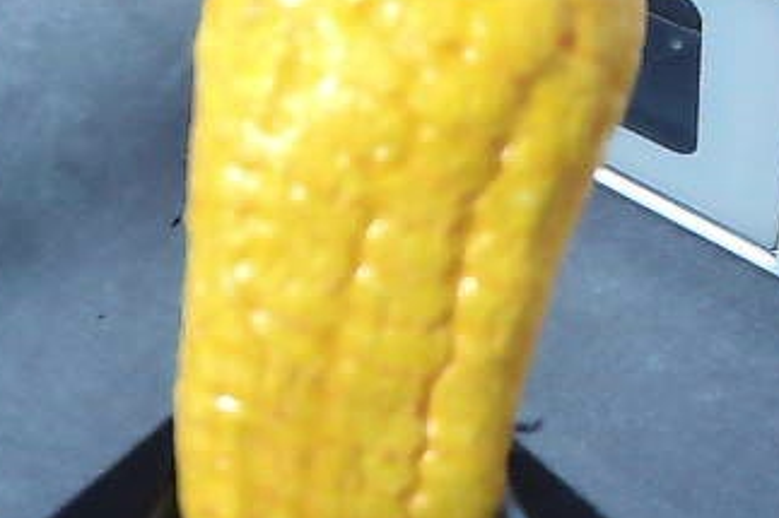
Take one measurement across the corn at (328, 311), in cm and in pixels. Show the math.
Actual span ≈ 3.1 cm
Endpoints: (184, 302), (540, 325)
Span in the image = √((540 - 184)² + (325 - 302)²) = 357 px
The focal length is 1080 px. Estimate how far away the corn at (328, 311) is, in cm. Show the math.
Depth = focal length · actual span / span in the image = 1080 · 3.1 / 357 = 9.4 cm
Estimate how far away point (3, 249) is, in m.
0.539
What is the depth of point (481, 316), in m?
0.089
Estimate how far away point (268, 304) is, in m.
0.089
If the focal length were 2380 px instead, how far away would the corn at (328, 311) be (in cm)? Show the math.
Depth = focal length · actual span / span in the image = 2380 · 3.1 / 357 = 20.7 cm
